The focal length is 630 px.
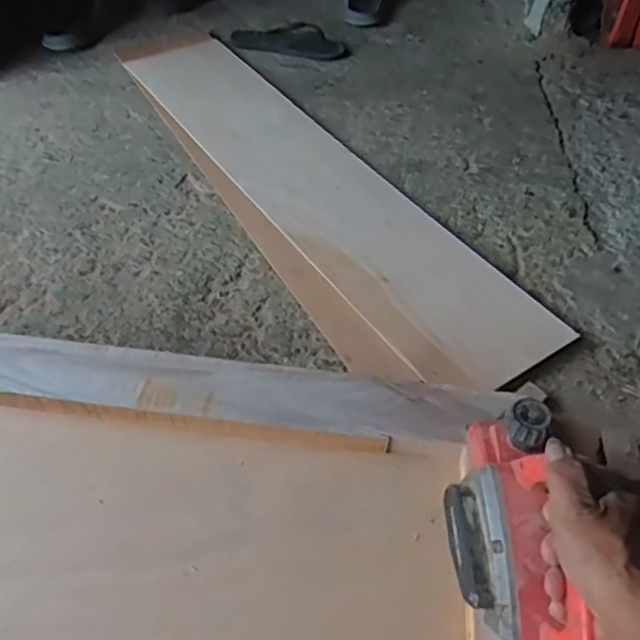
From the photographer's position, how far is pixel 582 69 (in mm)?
1411

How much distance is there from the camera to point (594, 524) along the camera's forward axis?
41.1cm

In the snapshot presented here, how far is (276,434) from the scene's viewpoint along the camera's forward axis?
66.1 centimetres

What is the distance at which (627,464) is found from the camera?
2.203ft

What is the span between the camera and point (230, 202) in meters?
1.056

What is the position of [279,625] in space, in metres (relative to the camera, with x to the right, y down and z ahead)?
(-0.036, 0.269, 0.554)

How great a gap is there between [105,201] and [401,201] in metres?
0.492

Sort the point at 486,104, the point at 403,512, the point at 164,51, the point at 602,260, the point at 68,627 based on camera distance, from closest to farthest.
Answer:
1. the point at 68,627
2. the point at 403,512
3. the point at 602,260
4. the point at 486,104
5. the point at 164,51

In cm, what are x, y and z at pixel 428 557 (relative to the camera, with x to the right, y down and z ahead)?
(10.3, 22.7, 60.0)

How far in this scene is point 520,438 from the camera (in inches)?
21.93

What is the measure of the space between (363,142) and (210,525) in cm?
80.4

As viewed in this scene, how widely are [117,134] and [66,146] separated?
0.095 meters

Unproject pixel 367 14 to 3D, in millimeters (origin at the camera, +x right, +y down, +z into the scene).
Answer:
(119, -755, 1555)

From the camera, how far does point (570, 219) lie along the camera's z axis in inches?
41.34

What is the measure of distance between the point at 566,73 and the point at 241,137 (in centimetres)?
75.9

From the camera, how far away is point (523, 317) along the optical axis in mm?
867

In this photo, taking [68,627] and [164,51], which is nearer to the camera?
[68,627]

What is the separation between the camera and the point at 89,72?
1338mm

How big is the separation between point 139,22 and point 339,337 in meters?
1.094

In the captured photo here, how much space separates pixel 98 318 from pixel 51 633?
44.4cm

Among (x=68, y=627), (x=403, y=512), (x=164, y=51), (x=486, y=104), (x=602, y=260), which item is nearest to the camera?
(x=68, y=627)

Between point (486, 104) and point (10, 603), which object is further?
point (486, 104)

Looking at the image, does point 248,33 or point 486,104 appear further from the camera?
point 248,33
